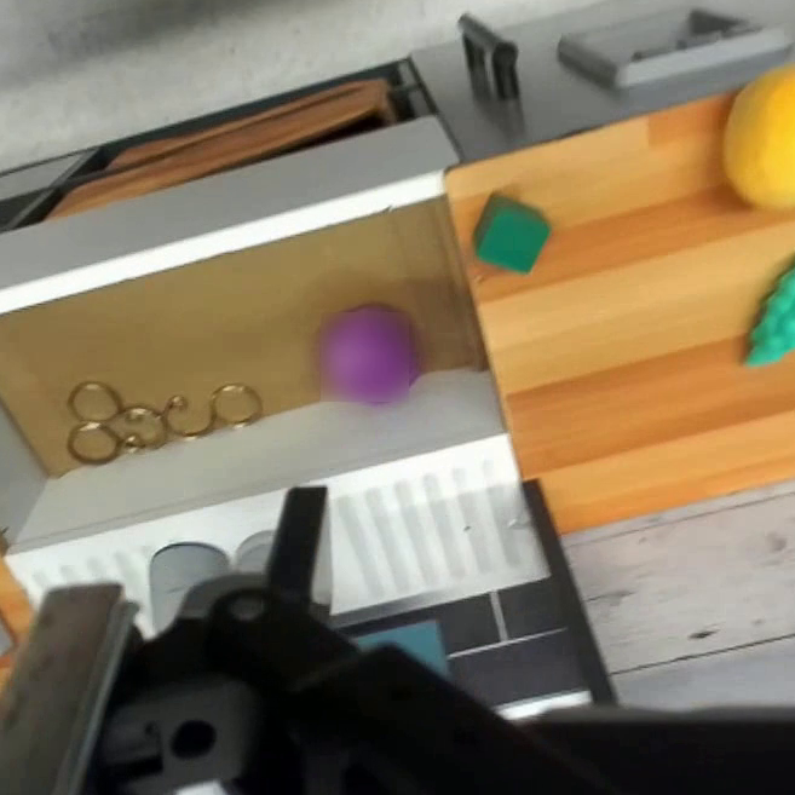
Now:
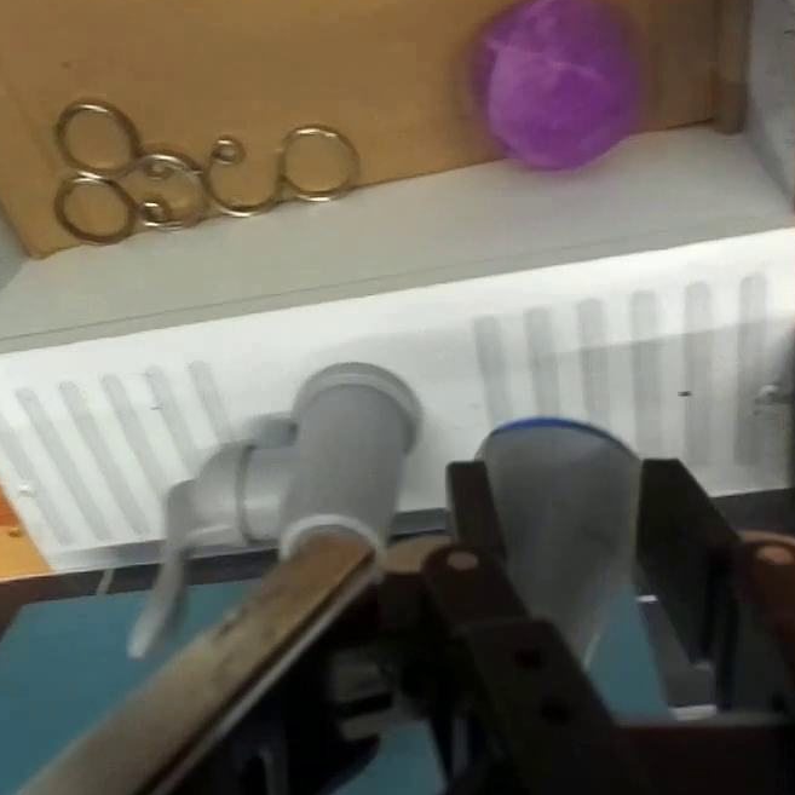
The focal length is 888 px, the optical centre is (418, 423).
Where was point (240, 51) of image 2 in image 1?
[184, 346]
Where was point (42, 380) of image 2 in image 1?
[76, 559]
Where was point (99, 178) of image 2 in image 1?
[97, 425]
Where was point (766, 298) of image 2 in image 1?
[497, 472]
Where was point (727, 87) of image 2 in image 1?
[473, 347]
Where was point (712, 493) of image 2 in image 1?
[494, 586]
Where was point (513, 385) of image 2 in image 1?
[367, 535]
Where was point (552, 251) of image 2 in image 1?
[376, 455]
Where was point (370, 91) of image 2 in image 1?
[266, 361]
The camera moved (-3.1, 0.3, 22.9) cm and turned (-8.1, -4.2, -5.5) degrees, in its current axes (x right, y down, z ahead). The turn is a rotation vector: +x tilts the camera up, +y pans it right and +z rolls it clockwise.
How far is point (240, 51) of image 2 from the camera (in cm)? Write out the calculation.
Same point in image 1: (184, 346)
Lens distortion: small
Without the rotation = (184, 346) rotated by (8.1, 4.2, 5.5) degrees = (262, 200)
Disparity in y = 200 - 51 = 149 px
Pixels from centre = 200 - 423 = -223 px
Depth = (focal length × move down - pixels from centre × move ahead) / disparity = (888 × 0.3 - (-223) × 22.9) / 149 = (266.4 - (-5106.7)) / 149 = 5373.1 / 149 = 36.1 cm
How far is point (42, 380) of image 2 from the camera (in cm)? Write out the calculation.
Same point in image 1: (76, 559)
Lens distortion: small
Without the rotation = (76, 559) rotated by (8.1, 4.2, 5.5) degrees = (146, 402)
Disparity in x = 146 - 42 = 104 px
Pixels from centre = 146 - 418 = -272 px
Depth = (focal length × move right - pixels from centre × move ahead) / disparity = (888 × (-3.1) - (-272) × 22.9) / 104 = (-2752.8 - (-6228.8)) / 104 = 3476 / 104 = 33.4 cm
